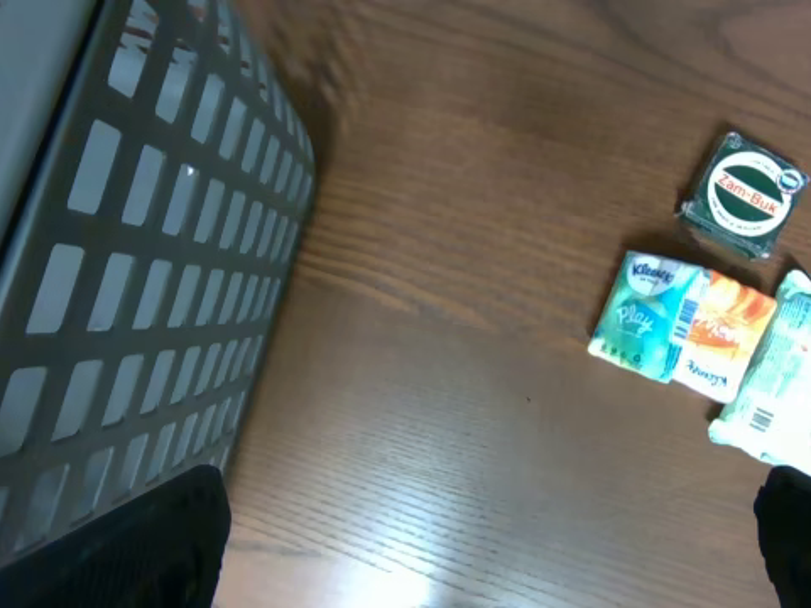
(1) Tell me whether the snack bag seen at (781, 421) has to head closer to the camera or farther from the camera to reach the grey slotted basket seen at (105, 352).
Solution: closer
(2) relative to the small green packet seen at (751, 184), is the snack bag seen at (781, 421) down or up in the photo
Solution: down
(3) The grey slotted basket seen at (105, 352) doesn't move. Which direction in the frame, up or down, does the small green packet have to travel to reach it?
Solution: down
(4) Which way must the snack bag seen at (781, 421) move to reach the grey slotted basket seen at (105, 352), left or right?
Solution: left
(5) Toward the grey slotted basket seen at (105, 352): does the small green packet go closer to the camera or farther from the camera?
Solution: closer
